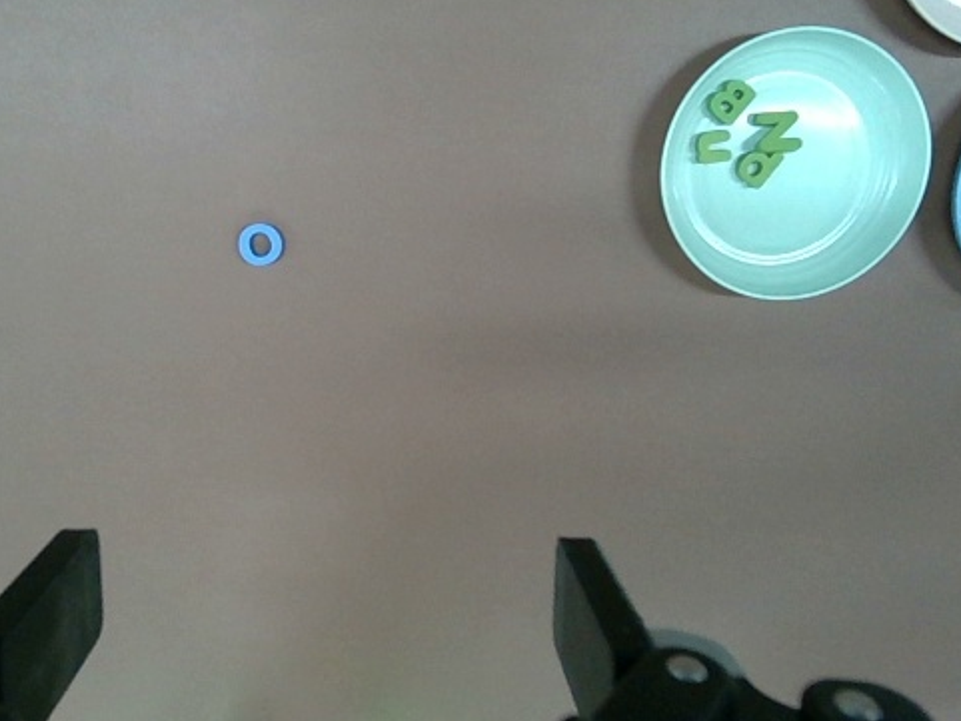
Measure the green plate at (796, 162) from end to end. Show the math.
Physical size: about 19.6 cm
Endpoints: (796, 28), (796, 298)
Apparent size = 298 - 28 = 270 px
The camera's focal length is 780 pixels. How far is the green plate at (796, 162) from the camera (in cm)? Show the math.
Depth = focal length * physical size / apparent size = 780 * 19.6 / 270 = 56.6 cm
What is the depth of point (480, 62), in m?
0.57
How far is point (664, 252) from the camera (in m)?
0.60
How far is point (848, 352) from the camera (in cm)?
61.5
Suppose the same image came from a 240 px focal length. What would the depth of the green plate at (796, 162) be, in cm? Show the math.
Depth = focal length * physical size / apparent size = 240 * 19.6 / 270 = 17.4 cm
